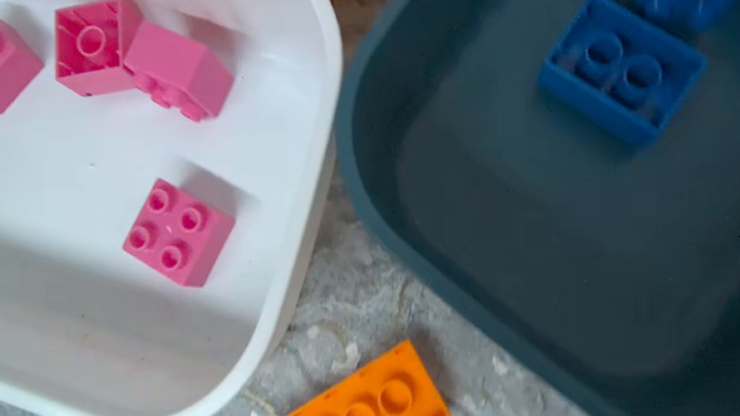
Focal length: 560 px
[request] From the orange lego at (383, 407) to the pink studded plastic brick at (178, 233): what is the 3D move in camera-relative left/right, up/down and forward/back?
[reply] left 0.083 meters, up 0.063 meters and forward 0.011 meters
[request] Is the width of the pink studded plastic brick at (178, 233) greater than 0.05 meters?
[reply] nope
